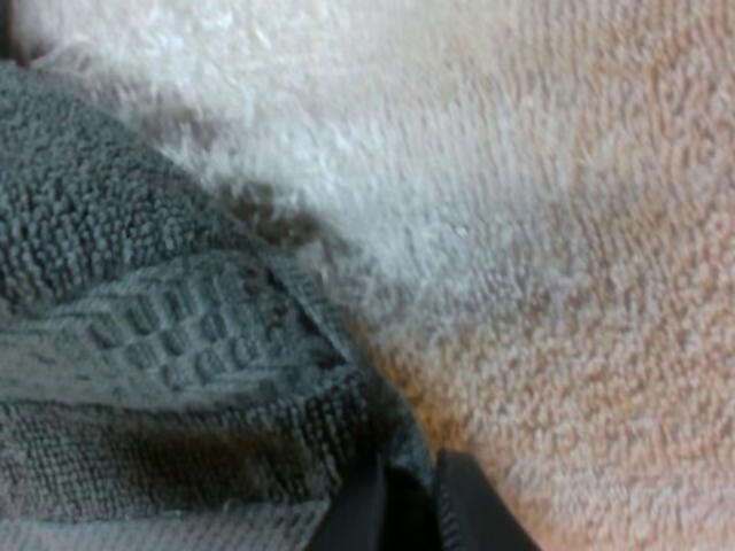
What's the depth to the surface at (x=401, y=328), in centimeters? 14.9
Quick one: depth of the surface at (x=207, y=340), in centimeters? 14.3
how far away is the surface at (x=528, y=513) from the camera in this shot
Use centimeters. 15.4
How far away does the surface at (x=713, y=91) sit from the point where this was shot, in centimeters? 13.1
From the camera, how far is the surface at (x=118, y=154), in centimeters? 14.5
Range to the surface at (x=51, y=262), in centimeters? 13.7
